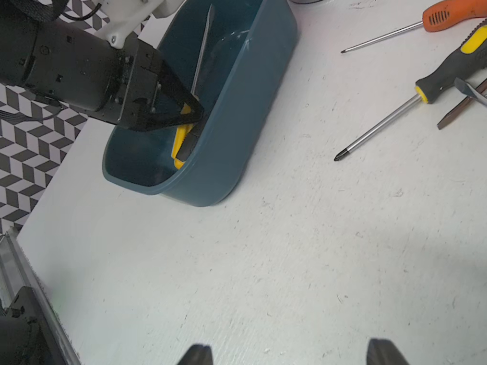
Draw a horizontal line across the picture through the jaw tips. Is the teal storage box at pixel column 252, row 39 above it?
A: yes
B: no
A
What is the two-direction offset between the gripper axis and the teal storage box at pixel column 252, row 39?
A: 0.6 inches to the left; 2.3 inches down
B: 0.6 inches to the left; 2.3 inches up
B
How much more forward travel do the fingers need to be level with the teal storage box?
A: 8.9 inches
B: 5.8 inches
A
